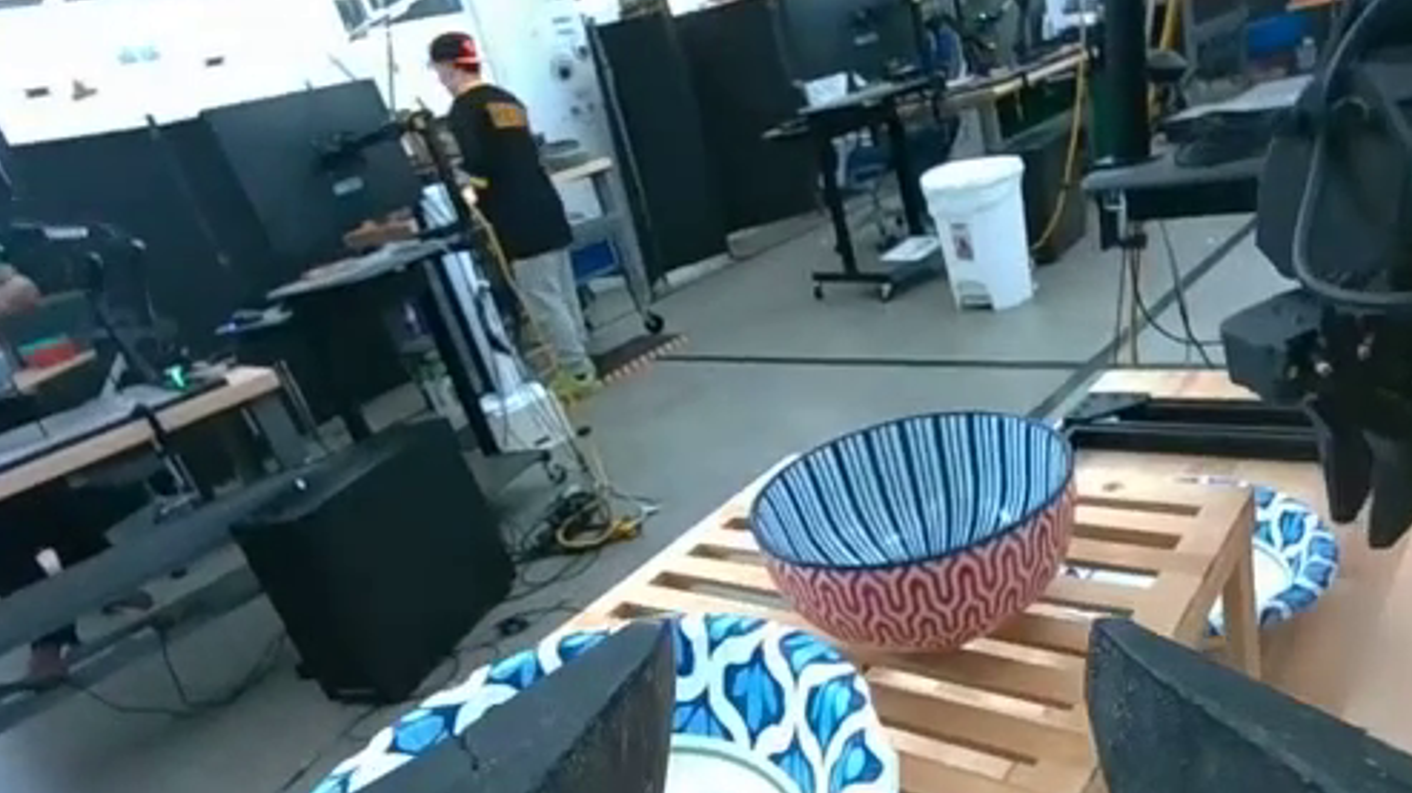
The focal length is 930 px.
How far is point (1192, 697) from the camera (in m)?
0.08
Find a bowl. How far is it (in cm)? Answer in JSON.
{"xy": [915, 519], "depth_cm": 39.3}
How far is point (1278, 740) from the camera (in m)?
0.07
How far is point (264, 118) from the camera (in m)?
2.58
